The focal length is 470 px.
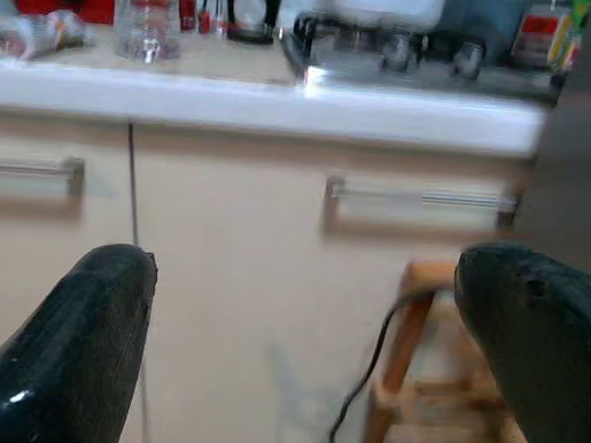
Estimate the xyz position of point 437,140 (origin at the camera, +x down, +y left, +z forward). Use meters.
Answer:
(-0.074, -0.129, 0.428)

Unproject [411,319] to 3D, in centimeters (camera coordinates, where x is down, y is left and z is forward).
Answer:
(10.8, -12.6, 51.3)

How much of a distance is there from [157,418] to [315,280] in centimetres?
29.6

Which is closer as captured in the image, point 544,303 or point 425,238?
point 544,303

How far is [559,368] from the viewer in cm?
7.2

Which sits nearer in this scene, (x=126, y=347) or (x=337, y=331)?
(x=126, y=347)

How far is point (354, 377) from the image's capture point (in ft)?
1.89

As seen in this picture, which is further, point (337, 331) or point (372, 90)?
point (337, 331)

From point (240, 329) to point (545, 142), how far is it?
0.37m

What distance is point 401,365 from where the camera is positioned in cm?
54.5

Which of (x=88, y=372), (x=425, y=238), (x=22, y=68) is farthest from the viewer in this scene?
(x=425, y=238)

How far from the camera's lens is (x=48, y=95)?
39.2cm

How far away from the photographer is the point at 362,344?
552mm

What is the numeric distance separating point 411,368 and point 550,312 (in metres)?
0.51

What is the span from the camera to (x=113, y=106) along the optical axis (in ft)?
1.31

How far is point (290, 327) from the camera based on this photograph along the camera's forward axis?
21.08 inches

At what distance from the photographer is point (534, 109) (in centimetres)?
43.5

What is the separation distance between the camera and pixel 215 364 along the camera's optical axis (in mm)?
557

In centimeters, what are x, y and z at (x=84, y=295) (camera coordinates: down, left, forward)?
(1.1, 3.3, 7.0)

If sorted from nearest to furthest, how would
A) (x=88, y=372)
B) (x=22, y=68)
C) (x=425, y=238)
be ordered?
(x=88, y=372) → (x=22, y=68) → (x=425, y=238)

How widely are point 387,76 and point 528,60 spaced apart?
0.44 meters

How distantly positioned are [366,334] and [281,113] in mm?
281

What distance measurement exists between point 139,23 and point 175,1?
0.04m
